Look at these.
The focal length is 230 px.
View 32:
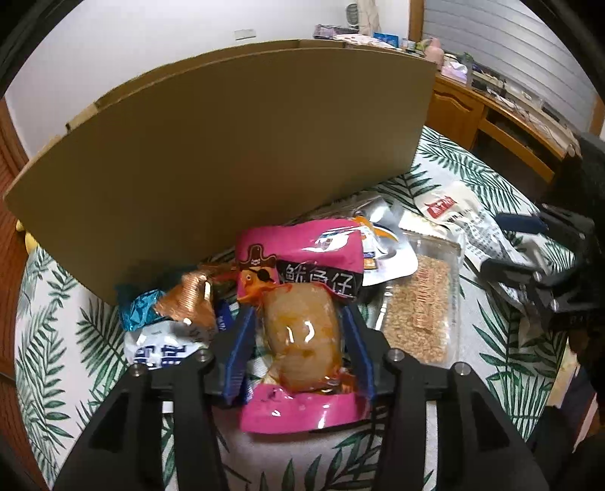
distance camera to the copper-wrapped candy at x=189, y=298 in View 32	11.0 centimeters.
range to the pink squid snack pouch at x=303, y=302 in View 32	10.8 centimeters.
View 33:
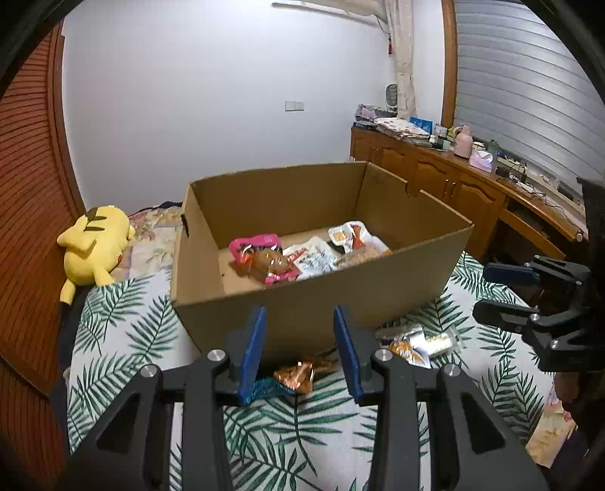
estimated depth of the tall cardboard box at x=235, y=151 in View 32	10.9 centimeters.
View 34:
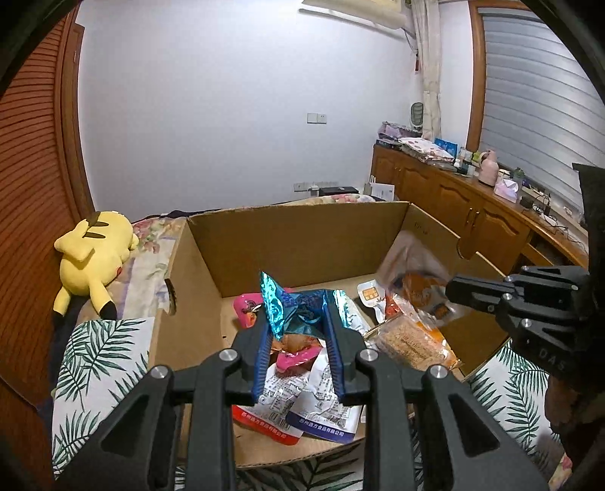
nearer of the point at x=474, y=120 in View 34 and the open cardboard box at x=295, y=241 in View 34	The open cardboard box at x=295, y=241 in View 34.
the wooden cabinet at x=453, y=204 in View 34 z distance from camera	126.1 centimeters.
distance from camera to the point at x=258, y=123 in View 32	10.3 centimeters.
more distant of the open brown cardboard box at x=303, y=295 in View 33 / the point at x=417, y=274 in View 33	The point at x=417, y=274 in View 33.
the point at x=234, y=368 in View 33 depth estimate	7.3 centimeters.
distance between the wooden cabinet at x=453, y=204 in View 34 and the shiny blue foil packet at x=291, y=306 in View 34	155.7 centimeters.
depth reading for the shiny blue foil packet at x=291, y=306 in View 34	12.3 centimeters.
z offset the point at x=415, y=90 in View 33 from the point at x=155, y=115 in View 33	24.7 centimeters.
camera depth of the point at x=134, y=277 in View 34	65.2 centimeters.
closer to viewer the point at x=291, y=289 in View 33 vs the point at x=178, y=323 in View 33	The point at x=291, y=289 in View 33.
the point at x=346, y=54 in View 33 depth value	151.9 centimeters.
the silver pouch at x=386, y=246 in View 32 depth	13.8 centimeters.
